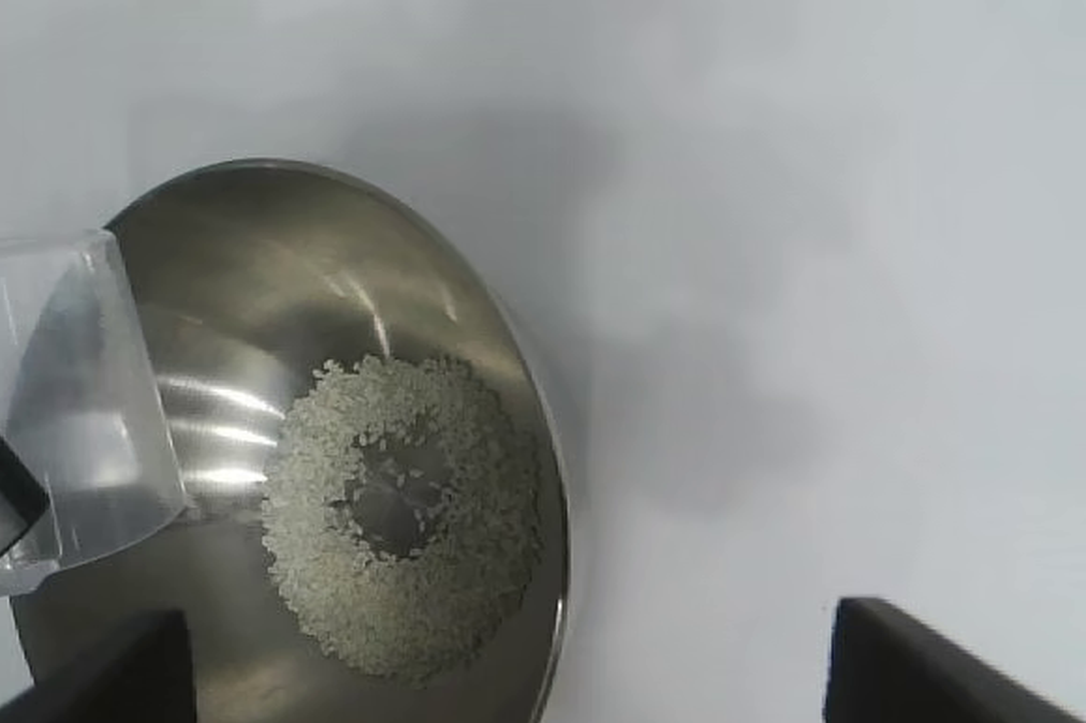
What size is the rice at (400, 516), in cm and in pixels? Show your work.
Actual size ≈ 10.9 cm
Edge pixels: (400, 362), (400, 678)
Apparent size = 678 - 362 = 316 px
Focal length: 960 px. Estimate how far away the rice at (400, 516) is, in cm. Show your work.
Depth = focal length · actual size / apparent size = 960 · 10.9 / 316 = 33.1 cm
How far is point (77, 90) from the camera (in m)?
0.441
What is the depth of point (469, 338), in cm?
31.9
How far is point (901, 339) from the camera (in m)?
0.293
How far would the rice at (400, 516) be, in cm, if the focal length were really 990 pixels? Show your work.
Depth = focal length · actual size / apparent size = 990 · 10.9 / 316 = 34.1 cm
